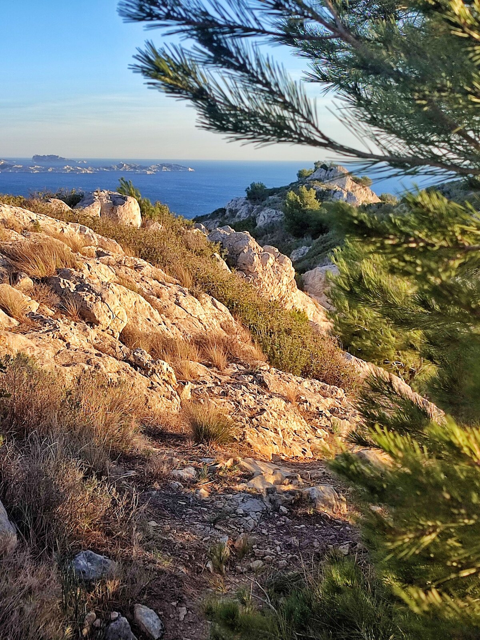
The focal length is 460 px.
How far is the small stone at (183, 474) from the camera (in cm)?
437.1
